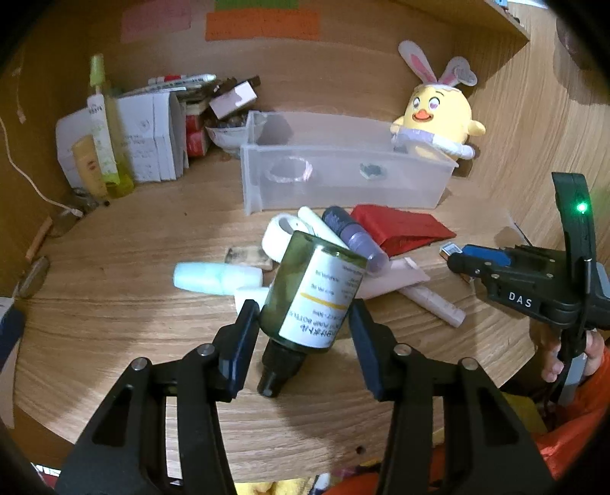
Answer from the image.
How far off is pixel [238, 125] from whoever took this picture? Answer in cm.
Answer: ~31.5cm
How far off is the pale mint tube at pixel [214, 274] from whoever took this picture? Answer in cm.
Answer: ~16.4cm
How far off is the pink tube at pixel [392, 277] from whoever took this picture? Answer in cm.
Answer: ~16.2cm
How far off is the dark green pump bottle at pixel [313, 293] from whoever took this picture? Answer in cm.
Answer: ~9.1cm
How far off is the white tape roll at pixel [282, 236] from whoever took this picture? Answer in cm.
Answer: ~17.6cm
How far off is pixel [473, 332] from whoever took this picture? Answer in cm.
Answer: ~15.2cm
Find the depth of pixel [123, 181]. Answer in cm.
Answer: ~25.2cm
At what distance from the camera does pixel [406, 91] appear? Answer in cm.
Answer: ~39.7cm
